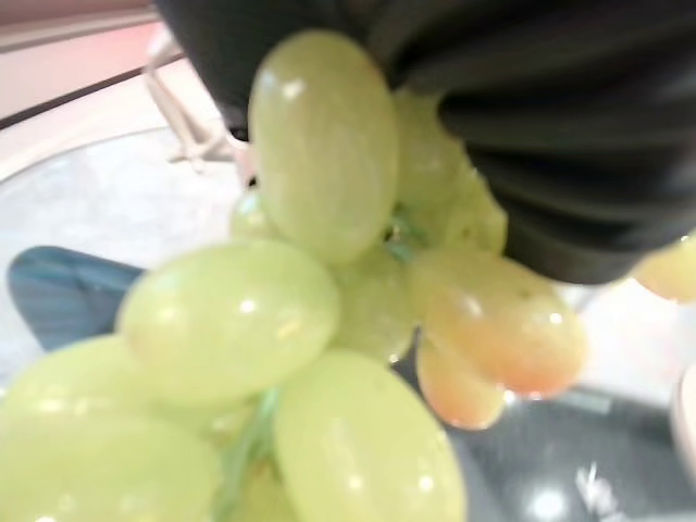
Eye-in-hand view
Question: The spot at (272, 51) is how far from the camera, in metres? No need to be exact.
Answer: 0.06 m

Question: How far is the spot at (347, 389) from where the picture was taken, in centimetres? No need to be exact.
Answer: 6 cm

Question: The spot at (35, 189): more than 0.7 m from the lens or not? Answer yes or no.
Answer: no

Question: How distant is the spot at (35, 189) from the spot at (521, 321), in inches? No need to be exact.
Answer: 17 in

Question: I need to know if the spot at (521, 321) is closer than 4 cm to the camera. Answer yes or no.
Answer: no

